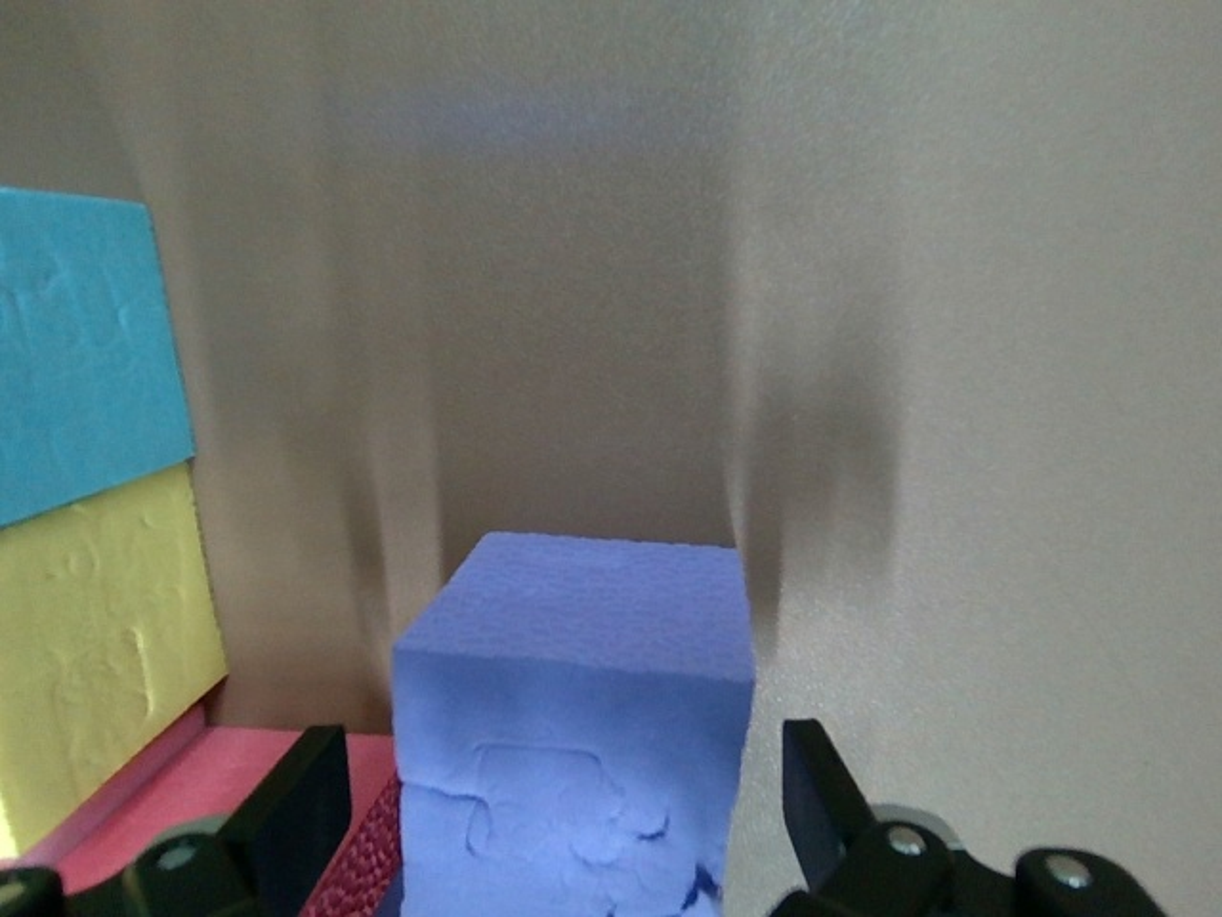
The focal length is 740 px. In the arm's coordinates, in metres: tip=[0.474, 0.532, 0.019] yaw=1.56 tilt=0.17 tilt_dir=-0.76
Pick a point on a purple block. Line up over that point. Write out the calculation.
Purple block: pixel (575, 679)
Spot straight below the gripper: (566, 730)
Error right in the image ~ 0.009 m
Error up in the image ~ 0.036 m
Image right, in the arm's axes = (cos(yaw), sin(yaw)) = (cos(1.56), sin(1.56)) = (0.011, 1.000)
Image up, in the arm's axes = (-sin(yaw), cos(yaw)) = (-1.000, 0.011)
Move = error right * image right + error up * image up = 0.009 * (0.011, 1.000) + 0.036 * (-1.000, 0.011) = (-0.036, 0.009) m
Goal = tip + move = (0.474, 0.532) + (-0.036, 0.009) = (0.438, 0.541) m
Distance to move = sqrt((-0.036)**2 + 0.009**2) = 0.037 m
Lined up already (within 0.02 m)? 0.037 >= 0.02, so no
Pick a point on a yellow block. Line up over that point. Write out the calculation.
Yellow block: pixel (107, 621)
Spot straight below the gripper: (566, 730)
Error right in the image ~ -0.096 m
Error up in the image ~ 0.029 m
Image right, in the arm's axes = (cos(yaw), sin(yaw)) = (cos(1.56), sin(1.56)) = (0.011, 1.000)
Image up, in the arm's axes = (-sin(yaw), cos(yaw)) = (-1.000, 0.011)
Move = error right * image right + error up * image up = -0.096 * (0.011, 1.000) + 0.029 * (-1.000, 0.011) = (-0.030, -0.096) m
Goal = tip + move = (0.474, 0.532) + (-0.030, -0.096) = (0.444, 0.436) m
Distance to move = sqrt((-0.030)**2 + (-0.096)**2) = 0.101 m
Lined up already (within 0.02 m)? 0.101 >= 0.02, so no
